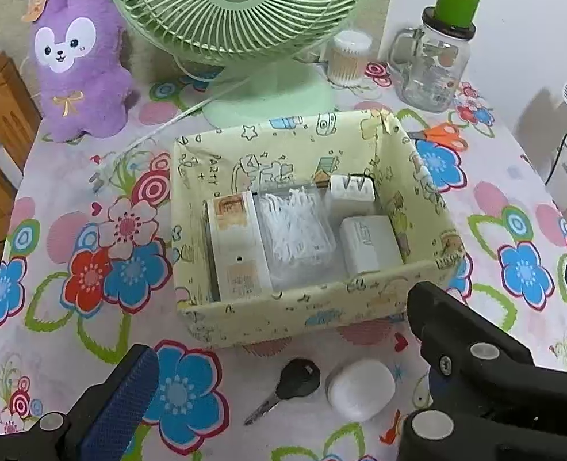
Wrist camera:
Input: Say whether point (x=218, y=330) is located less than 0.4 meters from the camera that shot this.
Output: Yes.
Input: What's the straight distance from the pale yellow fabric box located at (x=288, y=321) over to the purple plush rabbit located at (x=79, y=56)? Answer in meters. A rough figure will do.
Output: 0.38 meters.
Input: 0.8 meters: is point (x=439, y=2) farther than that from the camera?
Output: No.
